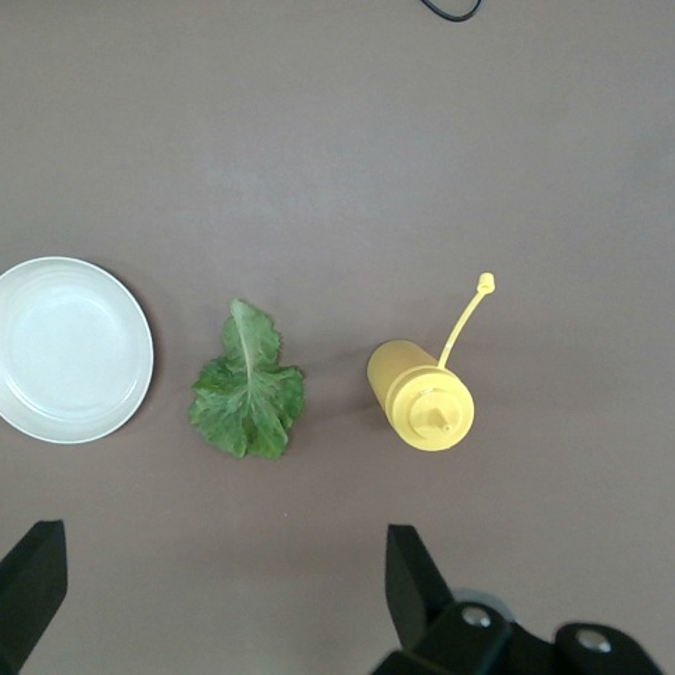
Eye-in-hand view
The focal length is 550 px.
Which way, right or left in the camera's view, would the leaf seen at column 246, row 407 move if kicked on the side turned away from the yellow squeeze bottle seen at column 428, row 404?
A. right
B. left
A

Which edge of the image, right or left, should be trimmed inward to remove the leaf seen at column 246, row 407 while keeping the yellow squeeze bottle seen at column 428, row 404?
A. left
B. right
A

